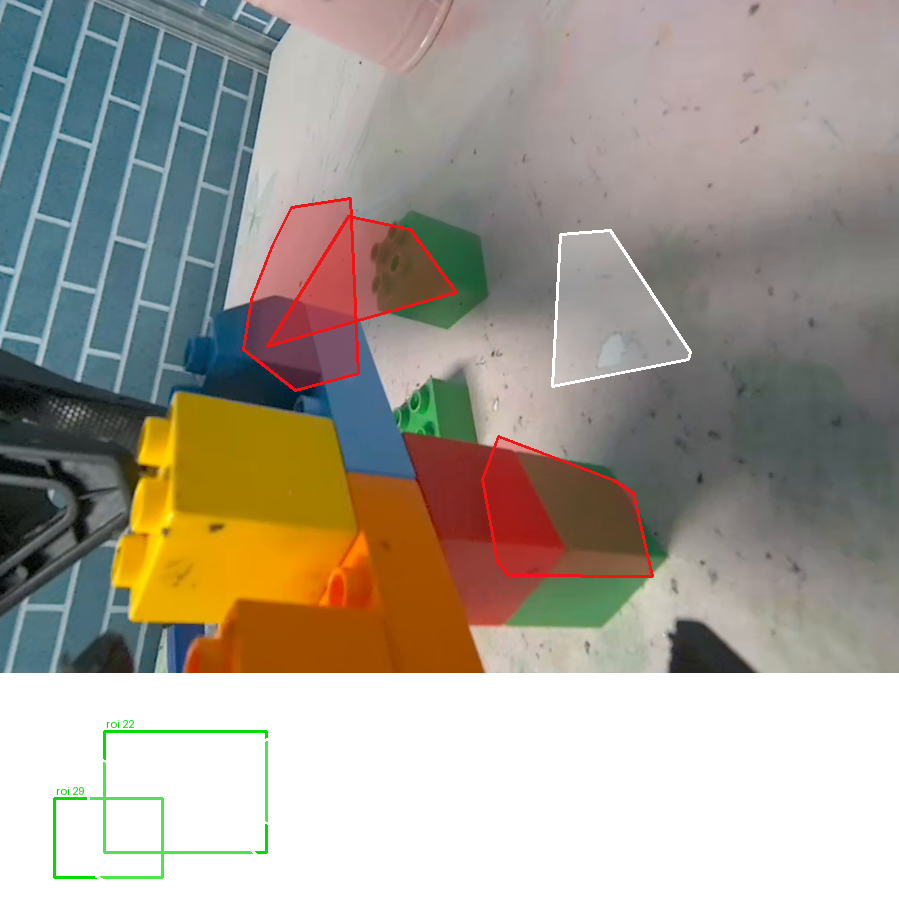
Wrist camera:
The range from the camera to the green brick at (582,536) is 166 mm.
